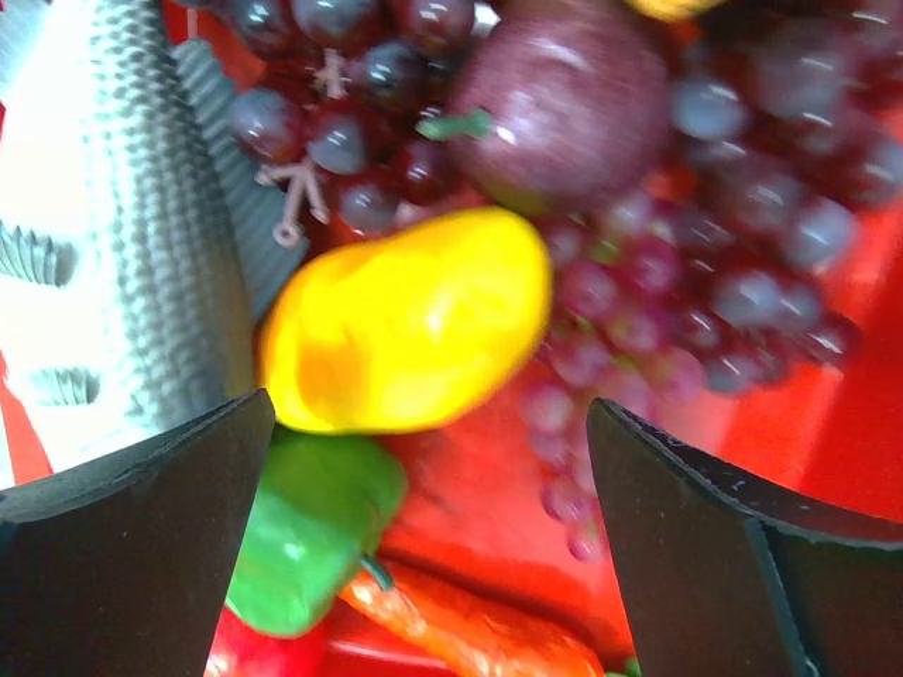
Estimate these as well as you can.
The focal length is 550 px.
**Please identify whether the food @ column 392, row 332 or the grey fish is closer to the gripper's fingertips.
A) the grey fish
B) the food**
B)

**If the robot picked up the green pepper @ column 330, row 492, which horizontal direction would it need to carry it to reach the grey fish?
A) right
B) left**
B)

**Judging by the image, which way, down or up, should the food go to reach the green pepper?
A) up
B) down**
B)

